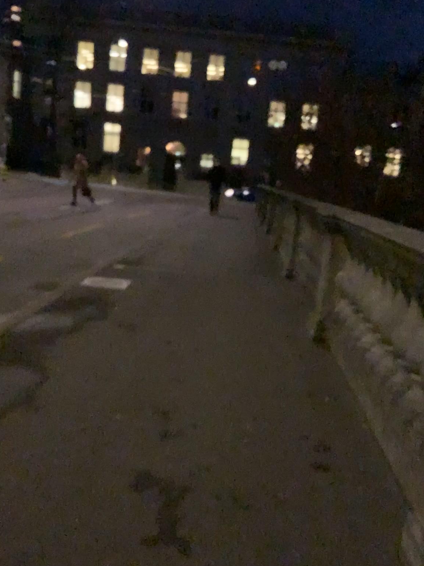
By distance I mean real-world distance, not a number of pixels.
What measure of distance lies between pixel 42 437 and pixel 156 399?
77cm

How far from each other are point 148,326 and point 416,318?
257 cm

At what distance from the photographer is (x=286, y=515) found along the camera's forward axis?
7.60ft

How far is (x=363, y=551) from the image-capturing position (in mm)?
2124

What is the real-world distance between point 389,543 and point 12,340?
312 centimetres

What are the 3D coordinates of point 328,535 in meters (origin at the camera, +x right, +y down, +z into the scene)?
(0.43, 0.94, 2.21)

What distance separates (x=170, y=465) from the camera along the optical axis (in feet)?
8.66

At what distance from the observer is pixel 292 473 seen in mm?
2649

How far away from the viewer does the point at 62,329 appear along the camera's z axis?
4727 millimetres

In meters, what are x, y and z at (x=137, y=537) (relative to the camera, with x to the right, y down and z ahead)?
(-0.27, 0.90, 2.10)

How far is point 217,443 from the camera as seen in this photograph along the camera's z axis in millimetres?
2905

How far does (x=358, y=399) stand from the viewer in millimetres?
3465

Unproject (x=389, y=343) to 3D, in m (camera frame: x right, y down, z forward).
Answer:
(0.96, 0.33, 3.22)

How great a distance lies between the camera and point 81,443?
2797 mm

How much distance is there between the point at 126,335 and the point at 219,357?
0.85m

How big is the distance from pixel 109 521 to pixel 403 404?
146 centimetres

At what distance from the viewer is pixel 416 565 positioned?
195 cm
